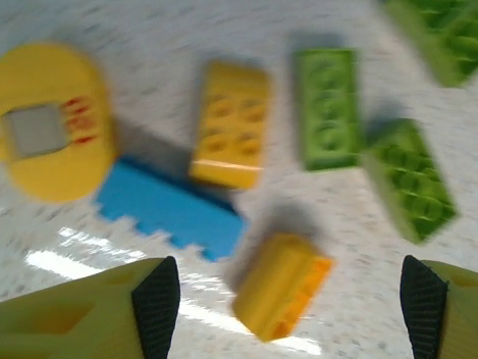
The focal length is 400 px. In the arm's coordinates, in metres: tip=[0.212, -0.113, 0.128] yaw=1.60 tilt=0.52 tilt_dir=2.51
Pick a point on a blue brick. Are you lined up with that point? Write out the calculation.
Blue brick: pixel (164, 205)
Spot straight below the gripper: (217, 187)
Error right in the picture ≈ -0.026 m
Error up in the picture ≈ -0.001 m
Picture right, in the arm's axes = (cos(yaw), sin(yaw)) = (cos(1.60), sin(1.60)) = (-0.029, 1.000)
Picture up, in the arm's axes = (-sin(yaw), cos(yaw)) = (-1.000, -0.029)
Move = error right × picture right + error up × picture up = -0.026 × (-0.029, 1.000) + (-0.001) × (-1.000, -0.029) = (0.002, -0.026) m
New position = tip + move = (0.212, -0.113) + (0.002, -0.026) = (0.214, -0.139) m
Distance to move = √(0.002² + (-0.026)²) = 0.026 m
Lined up (within 0.02 m)? 0.026 ≥ 0.02, so no
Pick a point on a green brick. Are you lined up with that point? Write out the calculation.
Green brick: pixel (329, 129)
Spot straight below the gripper: (217, 187)
Error right in the picture ≈ 0.058 m
Error up in the picture ≈ 0.028 m
Picture right, in the arm's axes = (cos(yaw), sin(yaw)) = (cos(1.60), sin(1.60)) = (-0.029, 1.000)
Picture up, in the arm's axes = (-sin(yaw), cos(yaw)) = (-1.000, -0.029)
Move = error right × picture right + error up × picture up = 0.058 × (-0.029, 1.000) + 0.028 × (-1.000, -0.029) = (-0.030, 0.057) m
New position = tip + move = (0.212, -0.113) + (-0.030, 0.057) = (0.182, -0.056) m
Distance to move = √((-0.030)² + 0.057²) = 0.064 m
Lined up (within 0.02 m)? 0.064 ≥ 0.02, so no
